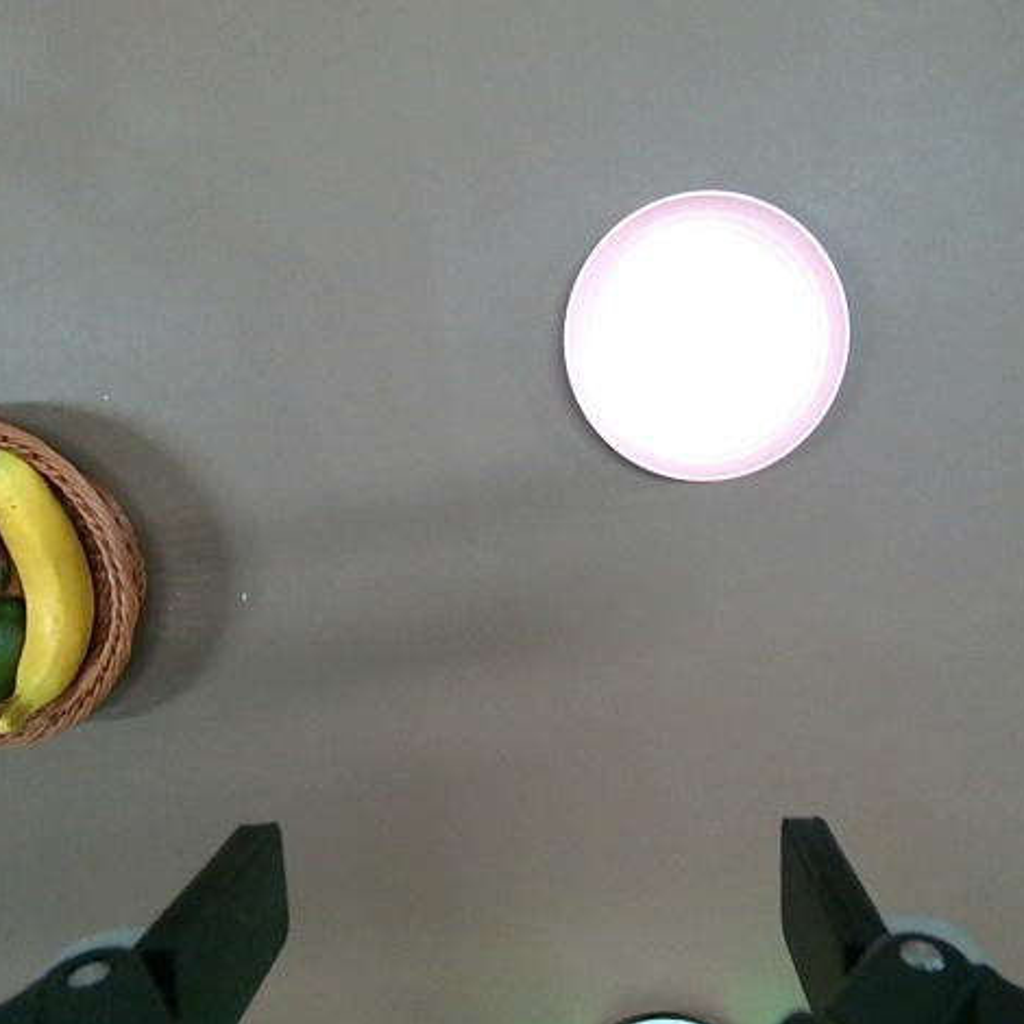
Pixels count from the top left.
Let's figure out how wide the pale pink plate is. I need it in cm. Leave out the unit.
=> 19.5
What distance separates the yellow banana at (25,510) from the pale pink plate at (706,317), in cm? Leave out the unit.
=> 47.7
